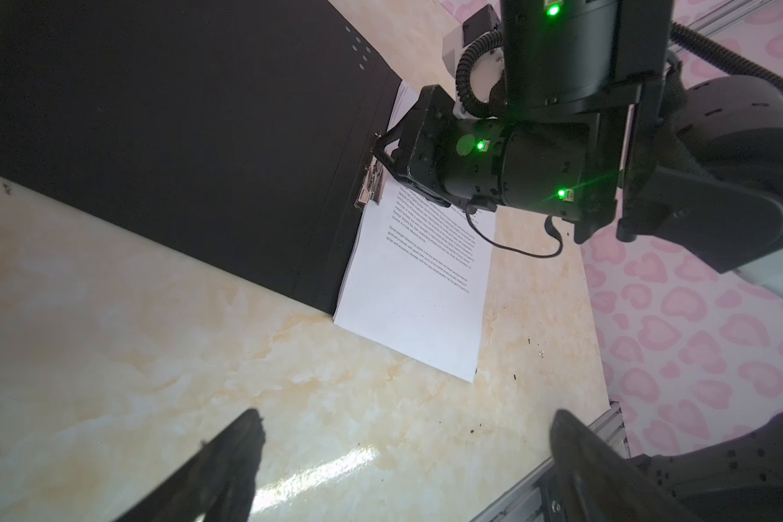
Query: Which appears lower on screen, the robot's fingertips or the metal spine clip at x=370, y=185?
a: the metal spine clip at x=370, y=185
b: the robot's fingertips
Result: b
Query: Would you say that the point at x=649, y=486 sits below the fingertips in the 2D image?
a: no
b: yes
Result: b
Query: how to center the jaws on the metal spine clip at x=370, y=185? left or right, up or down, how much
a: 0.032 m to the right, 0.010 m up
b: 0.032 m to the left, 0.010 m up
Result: b
